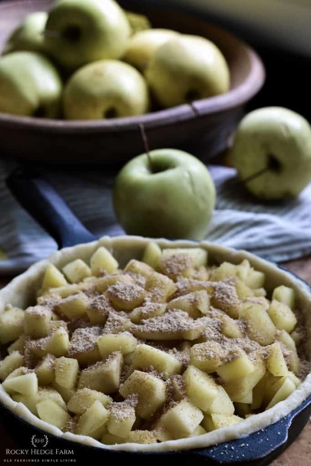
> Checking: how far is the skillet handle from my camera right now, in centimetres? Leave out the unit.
66.2
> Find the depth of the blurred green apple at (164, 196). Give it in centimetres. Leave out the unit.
69.8
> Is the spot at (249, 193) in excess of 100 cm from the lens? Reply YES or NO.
NO
